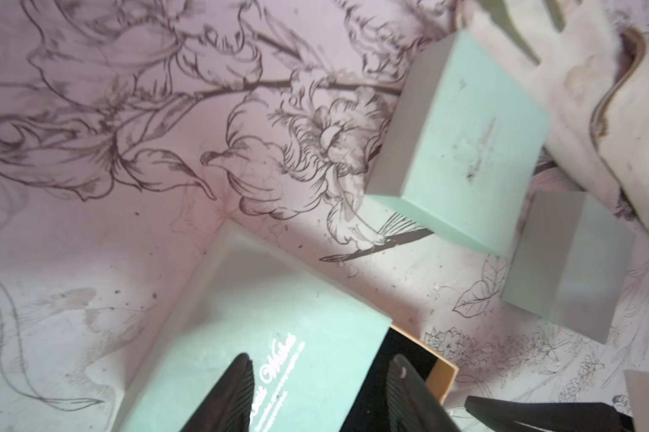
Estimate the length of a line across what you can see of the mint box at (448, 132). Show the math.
Actual size ≈ 9.5 cm
Edges: (394, 113), (534, 164)
Apparent size = √((534 − 394)² + (164 − 113)²) = 149 px
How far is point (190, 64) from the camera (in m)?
0.13
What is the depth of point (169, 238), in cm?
13.4
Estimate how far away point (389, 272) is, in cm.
18.6
